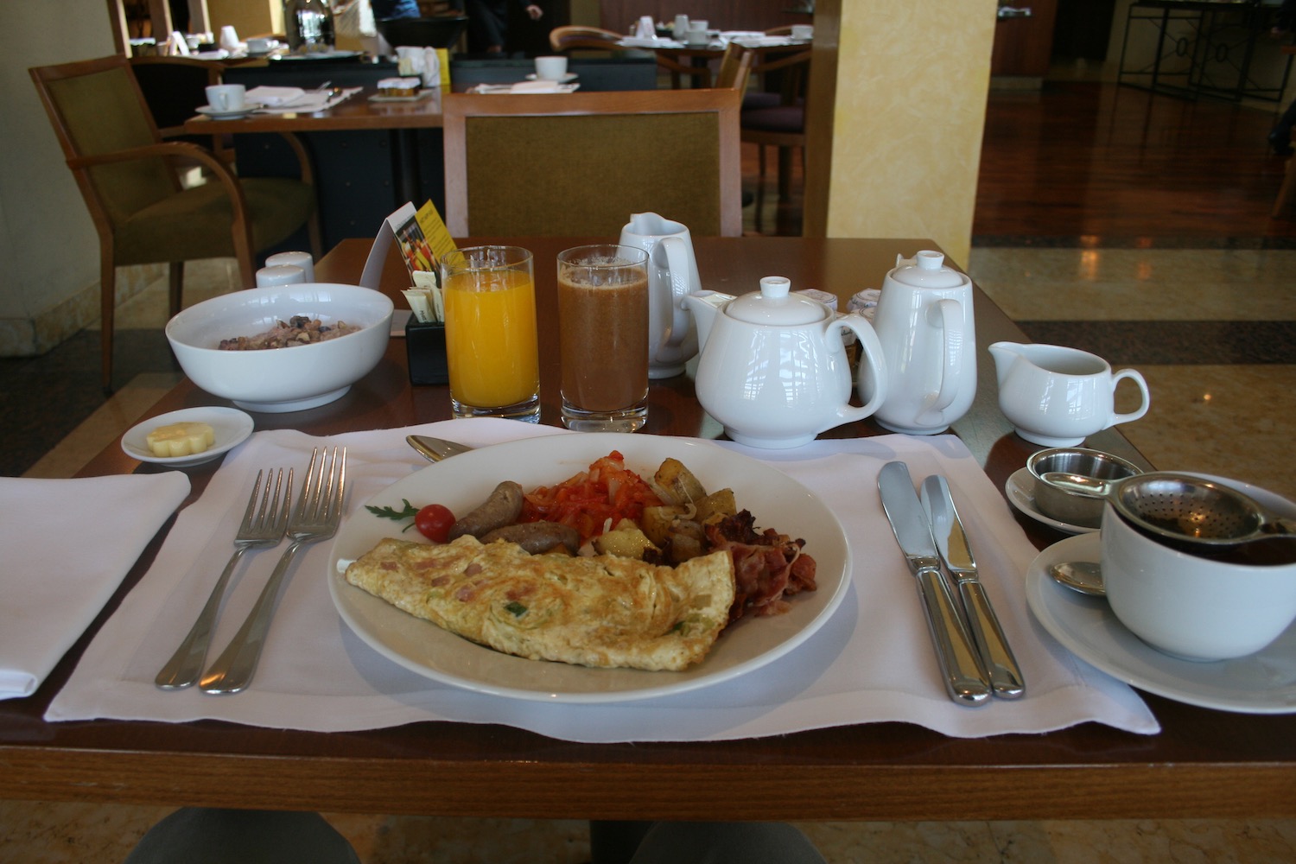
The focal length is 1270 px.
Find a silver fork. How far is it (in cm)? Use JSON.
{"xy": [302, 532], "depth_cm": 71.4}
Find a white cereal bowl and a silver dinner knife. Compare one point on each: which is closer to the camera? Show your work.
White cereal bowl: pixel (290, 363), depth ≈ 87.5 cm
Silver dinner knife: pixel (932, 587), depth ≈ 66.2 cm
Depths: 66.2 < 87.5
Closer: silver dinner knife
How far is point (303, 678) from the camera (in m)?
0.599
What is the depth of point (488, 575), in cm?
61.3
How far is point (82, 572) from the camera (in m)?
0.669
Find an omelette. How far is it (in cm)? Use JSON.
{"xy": [556, 600], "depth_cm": 59.4}
